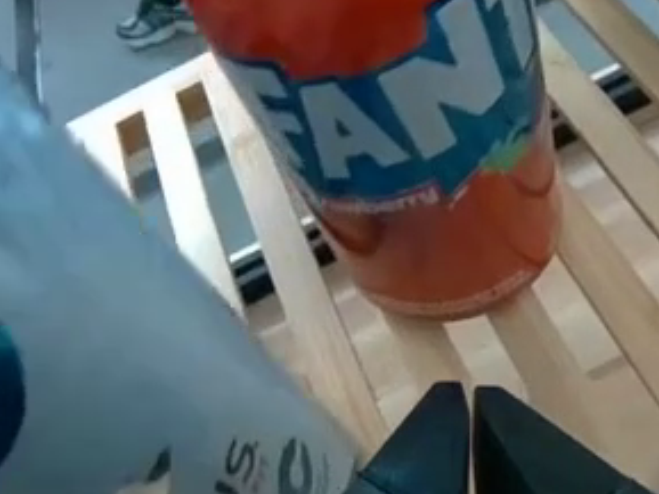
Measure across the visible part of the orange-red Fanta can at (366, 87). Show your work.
Physical span: about 6.0 cm
Endpoints: (244, 105), (541, 62)
Apparent span = sqrt((541 - 244)^2 + (105 - 62)^2) = 300 px
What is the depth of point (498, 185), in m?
0.16
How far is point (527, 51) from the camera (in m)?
0.15
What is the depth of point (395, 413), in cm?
19.9
